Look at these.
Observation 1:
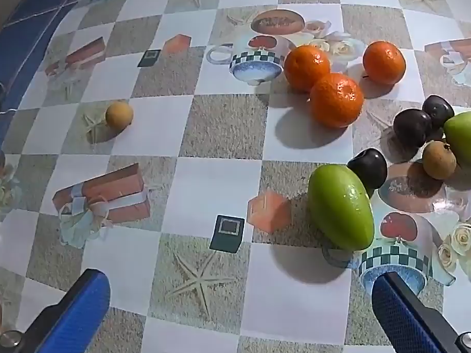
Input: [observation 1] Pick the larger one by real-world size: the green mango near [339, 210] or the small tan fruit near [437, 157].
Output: The green mango.
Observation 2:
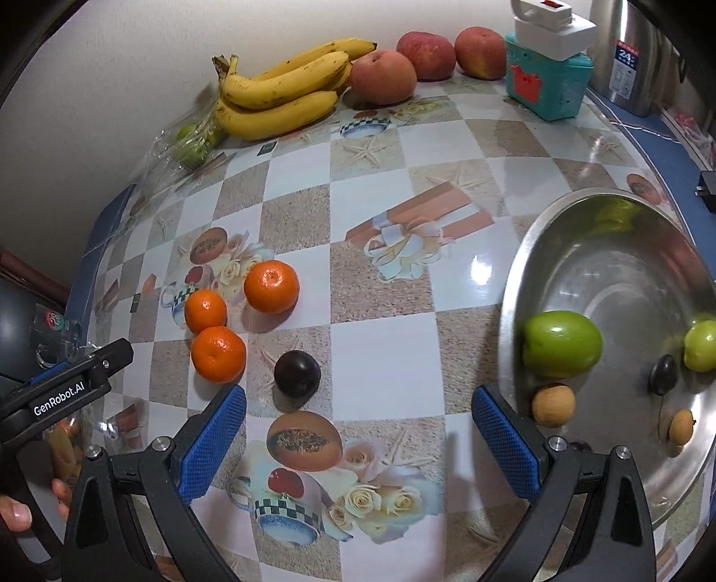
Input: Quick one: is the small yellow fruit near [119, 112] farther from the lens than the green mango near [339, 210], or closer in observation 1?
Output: Farther.
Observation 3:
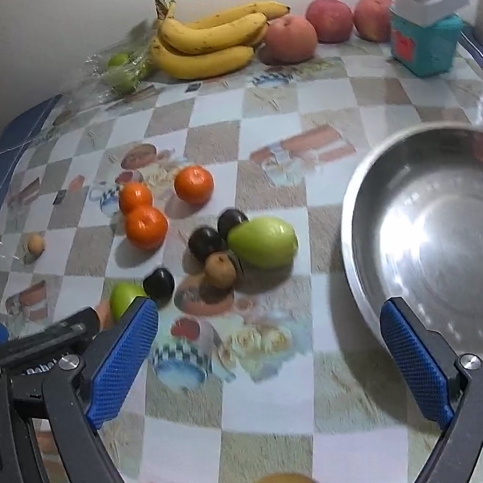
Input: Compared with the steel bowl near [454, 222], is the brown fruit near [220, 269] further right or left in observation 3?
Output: Left.
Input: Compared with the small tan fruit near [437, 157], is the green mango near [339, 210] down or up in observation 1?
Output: Down.
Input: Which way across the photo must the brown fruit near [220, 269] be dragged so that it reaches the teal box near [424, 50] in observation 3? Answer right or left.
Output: Right.
